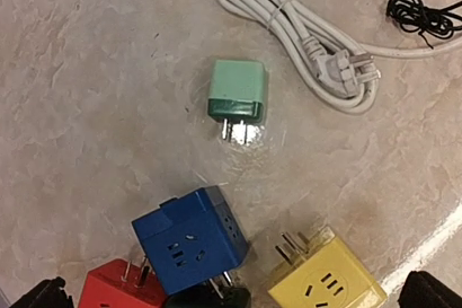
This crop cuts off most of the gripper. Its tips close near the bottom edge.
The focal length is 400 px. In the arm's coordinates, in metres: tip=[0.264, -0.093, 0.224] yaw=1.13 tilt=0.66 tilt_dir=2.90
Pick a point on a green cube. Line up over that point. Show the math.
Green cube: at (236, 99)
Where the gripper would land: (274, 221)
Offset right in the picture ≈ -0.024 m
Offset up in the picture ≈ 0.094 m
Picture right, in the arm's axes = (cos(yaw), sin(yaw)) = (cos(1.13), sin(1.13)) = (0.427, 0.904)
Picture up, in the arm's axes = (-sin(yaw), cos(yaw)) = (-0.904, 0.427)
Move = offset right × picture right + offset up × picture up = -0.024 × (0.427, 0.904) + 0.094 × (-0.904, 0.427) = (-0.095, 0.018) m
New position = tip + move = (0.264, -0.093) + (-0.095, 0.018) = (0.169, -0.075) m
Length of the move = √((-0.095)² + 0.018²) = 0.097 m
Lined up before the move (within 0.02 m)? 0.097 ≥ 0.02, so no
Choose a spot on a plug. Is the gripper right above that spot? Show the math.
Plug: at (321, 284)
Where the gripper would land: (274, 221)
Offset right in the picture ≈ 0.034 m
Offset up in the picture ≈ -0.038 m
Picture right, in the arm's axes = (cos(yaw), sin(yaw)) = (cos(1.13), sin(1.13)) = (0.427, 0.904)
Picture up, in the arm's axes = (-sin(yaw), cos(yaw)) = (-0.904, 0.427)
Move = offset right × picture right + offset up × picture up = 0.034 × (0.427, 0.904) + (-0.038) × (-0.904, 0.427) = (0.049, 0.015) m
New position = tip + move = (0.264, -0.093) + (0.049, 0.015) = (0.313, -0.078) m
Length of the move = √(0.049² + 0.015²) = 0.051 m
Lined up (within 0.02 m)? 0.051 ≥ 0.02, so no
